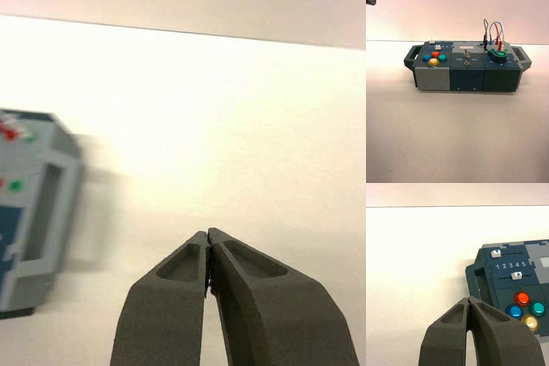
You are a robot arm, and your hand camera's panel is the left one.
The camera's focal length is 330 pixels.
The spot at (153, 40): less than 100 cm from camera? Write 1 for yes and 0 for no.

1

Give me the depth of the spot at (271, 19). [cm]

That's 45.3 cm.

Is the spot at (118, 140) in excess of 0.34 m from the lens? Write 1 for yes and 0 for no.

1

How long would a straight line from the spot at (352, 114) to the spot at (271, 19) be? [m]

My estimate is 0.175 m.

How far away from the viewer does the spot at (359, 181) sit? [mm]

It's 396 mm away.

